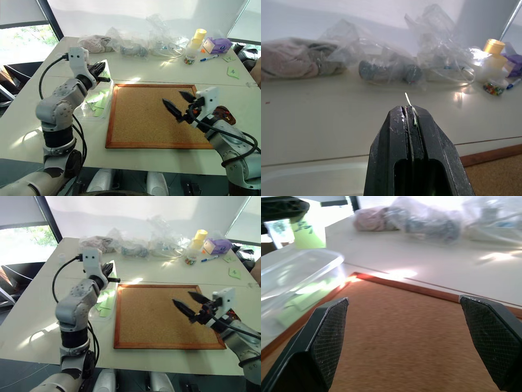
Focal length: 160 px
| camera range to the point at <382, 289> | 31.4 cm |
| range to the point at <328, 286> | 35.3 cm |
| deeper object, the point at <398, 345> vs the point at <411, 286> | the point at <411, 286> |
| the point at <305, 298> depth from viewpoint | 32.6 cm |
